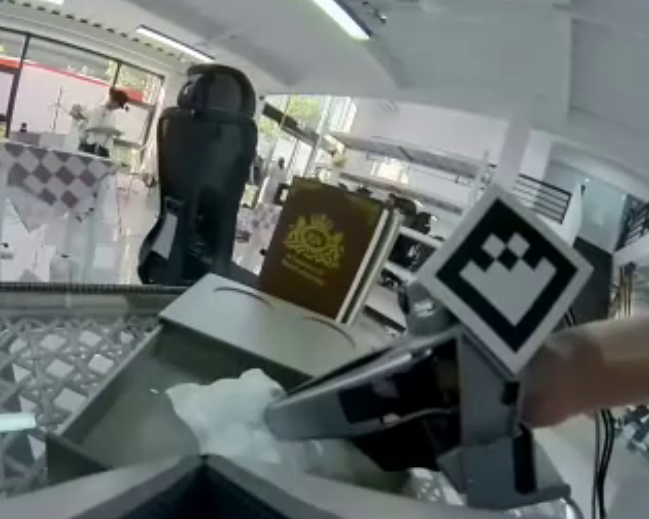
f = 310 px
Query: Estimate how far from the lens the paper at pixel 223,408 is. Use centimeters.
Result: Around 17.2 centimeters.
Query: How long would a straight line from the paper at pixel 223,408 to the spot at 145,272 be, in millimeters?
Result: Straight line: 1034 millimeters.
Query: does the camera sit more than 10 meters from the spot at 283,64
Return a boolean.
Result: false
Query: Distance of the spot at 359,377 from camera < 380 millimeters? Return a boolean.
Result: true
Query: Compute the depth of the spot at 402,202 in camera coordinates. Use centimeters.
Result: 413.2 centimeters.
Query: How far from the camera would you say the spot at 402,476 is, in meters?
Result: 0.248 meters, roughly.
